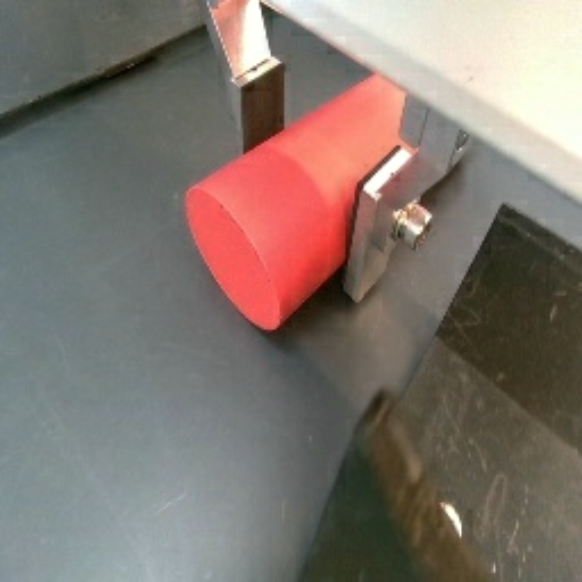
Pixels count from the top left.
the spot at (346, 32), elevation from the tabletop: 3.0 inches
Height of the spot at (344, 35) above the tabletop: 3.0 inches
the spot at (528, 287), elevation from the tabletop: 1.0 inches
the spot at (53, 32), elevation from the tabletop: 0.9 inches
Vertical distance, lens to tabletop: 4.2 inches
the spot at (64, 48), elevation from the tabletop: 0.7 inches
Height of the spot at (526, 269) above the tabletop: 1.2 inches
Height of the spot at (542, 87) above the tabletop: 3.3 inches
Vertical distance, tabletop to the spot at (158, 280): 0.0 inches
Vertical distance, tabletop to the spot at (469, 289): 0.8 inches
